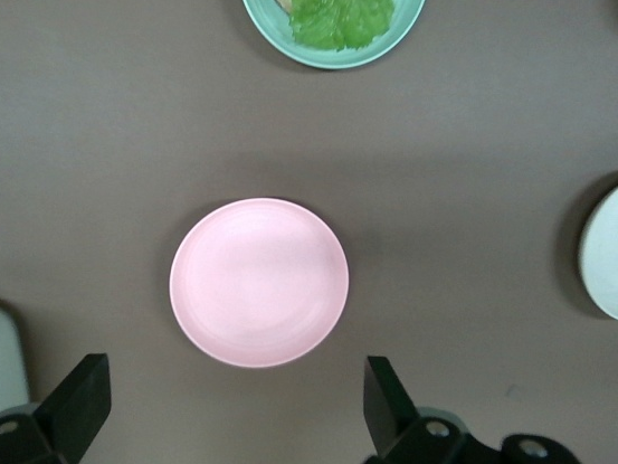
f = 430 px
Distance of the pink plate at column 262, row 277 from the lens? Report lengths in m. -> 0.503
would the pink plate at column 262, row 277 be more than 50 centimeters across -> no
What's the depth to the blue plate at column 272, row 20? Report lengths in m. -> 0.445
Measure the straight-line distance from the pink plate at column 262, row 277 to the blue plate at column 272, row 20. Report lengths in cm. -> 27.9
